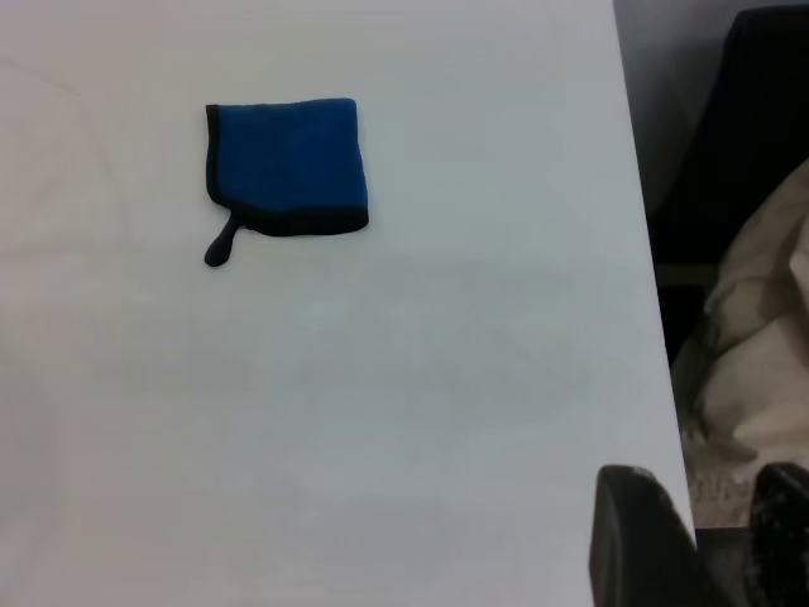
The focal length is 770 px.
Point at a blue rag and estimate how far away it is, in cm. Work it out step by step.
Location: (285, 163)
Edge pixels: (207, 186), (364, 178)
Size in the image = √((364 - 207)² + (186 - 178)²) = 157 px
True size ≈ 11.3 cm
Distance = focal length · true size / size in the image = 770 · 11.3 / 157 = 55.4 cm
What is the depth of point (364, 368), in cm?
50.1
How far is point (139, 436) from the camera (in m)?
0.47
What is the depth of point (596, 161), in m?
0.59
